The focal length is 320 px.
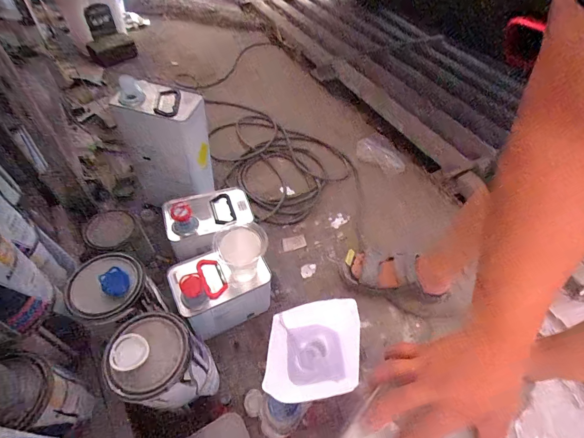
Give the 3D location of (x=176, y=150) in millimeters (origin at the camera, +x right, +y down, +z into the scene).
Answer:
(-399, -235, 1118)

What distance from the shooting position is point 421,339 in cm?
72.1

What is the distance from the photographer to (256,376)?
633 millimetres

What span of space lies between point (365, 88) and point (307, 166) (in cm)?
47.1

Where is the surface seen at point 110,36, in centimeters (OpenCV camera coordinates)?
(-77.6, -77.8, 138.9)

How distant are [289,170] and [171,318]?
0.698 metres

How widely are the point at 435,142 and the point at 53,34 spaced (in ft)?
4.931

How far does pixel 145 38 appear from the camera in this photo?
1.638 metres

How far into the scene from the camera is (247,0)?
6.207 ft

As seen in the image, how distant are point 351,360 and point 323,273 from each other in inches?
15.79

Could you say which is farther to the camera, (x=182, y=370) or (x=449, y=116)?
(x=449, y=116)

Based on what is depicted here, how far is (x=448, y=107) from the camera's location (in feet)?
3.544

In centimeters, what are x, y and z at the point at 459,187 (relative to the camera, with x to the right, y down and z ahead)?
(51.2, -9.5, 99.4)

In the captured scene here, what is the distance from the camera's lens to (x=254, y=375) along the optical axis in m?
0.634

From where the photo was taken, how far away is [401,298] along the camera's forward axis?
0.744 meters

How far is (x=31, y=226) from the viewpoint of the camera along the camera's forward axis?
50.0 cm

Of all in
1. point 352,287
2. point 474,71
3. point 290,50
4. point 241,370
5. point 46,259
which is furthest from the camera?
point 290,50

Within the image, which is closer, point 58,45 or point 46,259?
point 46,259

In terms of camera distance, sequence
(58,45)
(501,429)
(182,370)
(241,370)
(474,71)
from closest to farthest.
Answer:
1. (501,429)
2. (182,370)
3. (241,370)
4. (474,71)
5. (58,45)

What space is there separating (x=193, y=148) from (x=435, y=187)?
0.803 metres

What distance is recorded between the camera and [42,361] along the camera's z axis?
42.6 centimetres

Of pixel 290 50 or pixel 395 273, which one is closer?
pixel 395 273

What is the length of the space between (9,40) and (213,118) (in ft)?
1.812
